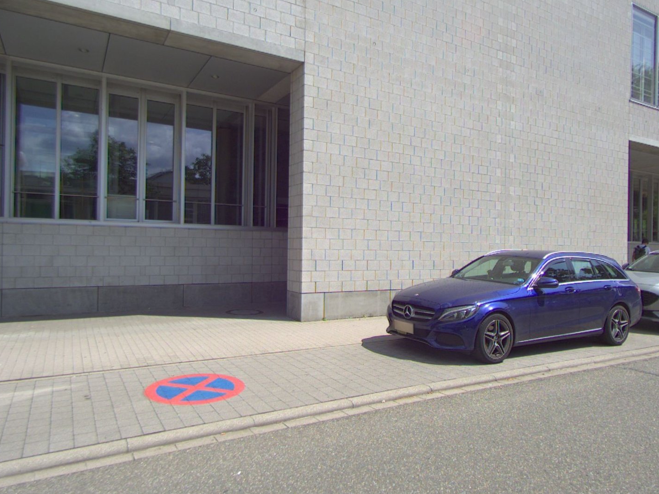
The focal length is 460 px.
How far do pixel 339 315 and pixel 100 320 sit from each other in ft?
14.0

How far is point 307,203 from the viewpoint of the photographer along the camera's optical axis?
8.66m

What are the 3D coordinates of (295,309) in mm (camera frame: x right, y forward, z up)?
(-648, 8720, -1143)

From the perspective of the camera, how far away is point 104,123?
9611 mm

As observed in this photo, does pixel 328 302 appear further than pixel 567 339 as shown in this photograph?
Yes

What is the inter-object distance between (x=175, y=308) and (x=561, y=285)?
280 inches

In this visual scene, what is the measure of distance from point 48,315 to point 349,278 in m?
5.58

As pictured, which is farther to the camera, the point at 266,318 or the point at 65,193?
the point at 65,193

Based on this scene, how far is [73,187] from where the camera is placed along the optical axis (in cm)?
982

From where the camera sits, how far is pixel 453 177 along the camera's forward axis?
34.8ft

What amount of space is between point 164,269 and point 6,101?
4270mm

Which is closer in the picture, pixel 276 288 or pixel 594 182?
pixel 276 288

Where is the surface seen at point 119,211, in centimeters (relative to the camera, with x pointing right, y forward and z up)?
(-460, 998, 74)

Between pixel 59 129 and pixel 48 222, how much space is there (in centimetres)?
218

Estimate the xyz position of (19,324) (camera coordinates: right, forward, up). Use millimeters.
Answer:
(-4946, 7256, -1183)

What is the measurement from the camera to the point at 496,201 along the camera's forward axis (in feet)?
37.4

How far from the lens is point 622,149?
1428 centimetres

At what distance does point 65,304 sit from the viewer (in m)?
8.94

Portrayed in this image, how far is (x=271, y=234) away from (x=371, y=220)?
285 cm

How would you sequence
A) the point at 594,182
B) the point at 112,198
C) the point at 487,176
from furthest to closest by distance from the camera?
the point at 594,182, the point at 487,176, the point at 112,198

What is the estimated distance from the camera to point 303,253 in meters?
8.67

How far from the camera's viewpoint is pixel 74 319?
298 inches

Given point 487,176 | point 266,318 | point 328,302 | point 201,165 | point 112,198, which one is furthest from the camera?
point 201,165
